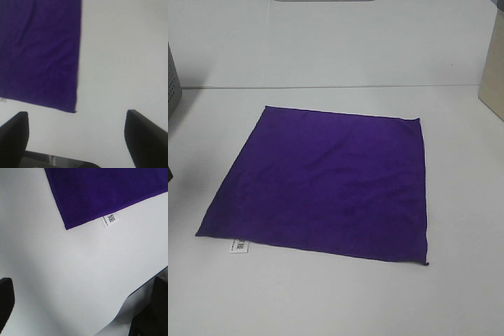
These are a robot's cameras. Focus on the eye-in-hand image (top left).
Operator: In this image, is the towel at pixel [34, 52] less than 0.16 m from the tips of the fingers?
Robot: no
